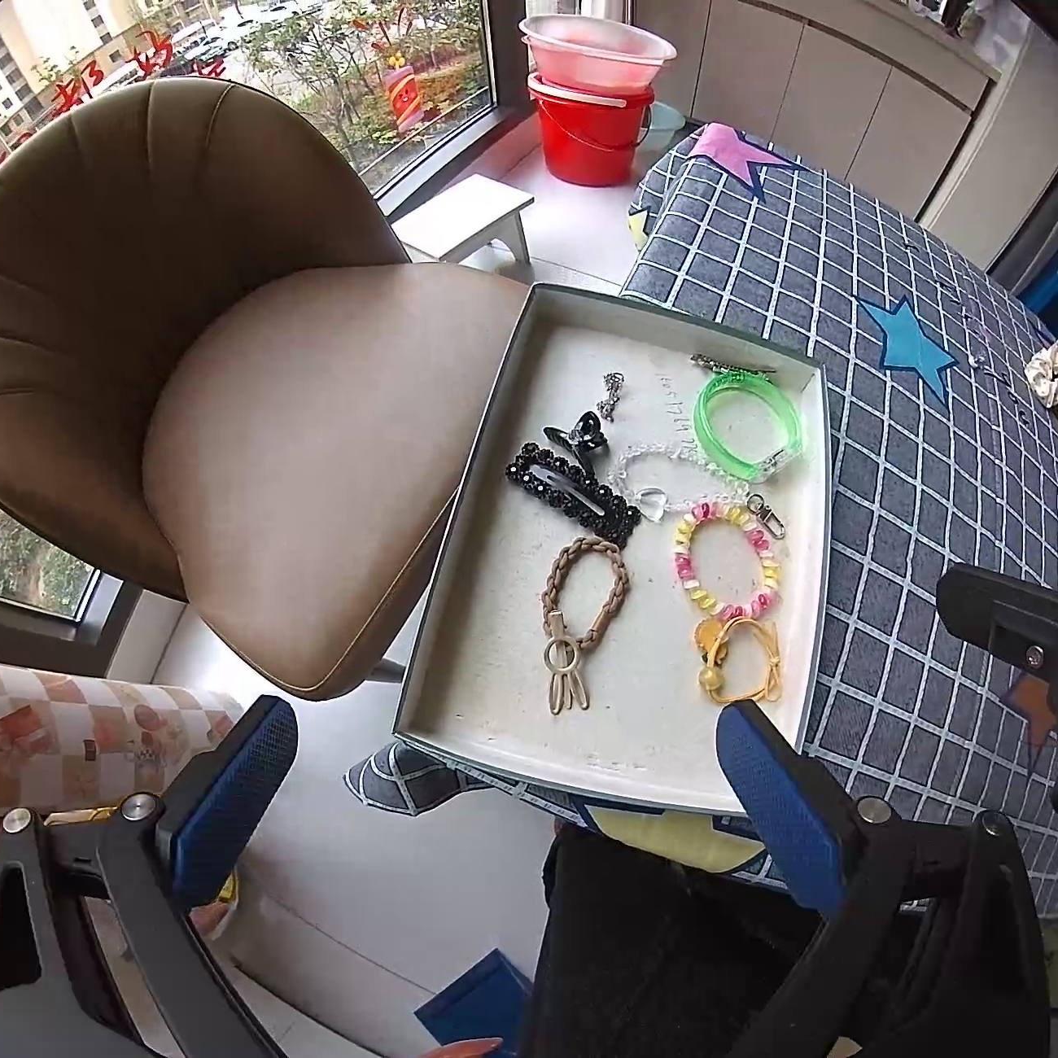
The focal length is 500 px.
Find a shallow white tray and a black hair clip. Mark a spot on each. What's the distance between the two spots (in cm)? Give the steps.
Shallow white tray: pixel (473, 703), depth ≈ 26.9 cm
Black hair clip: pixel (540, 472), depth ≈ 29.4 cm
Offset in the image plane ≈ 13.6 cm
Depth offset = 29.4 - 26.9 = 2.5 cm
Total distance = √(offset in the image plane² + depth offset²) = √(13.6² + 2.5²) = 13.8 cm
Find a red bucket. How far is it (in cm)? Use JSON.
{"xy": [590, 133], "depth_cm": 94.5}
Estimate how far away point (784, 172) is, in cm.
39.7
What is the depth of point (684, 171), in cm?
39.1
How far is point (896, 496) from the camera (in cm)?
28.7
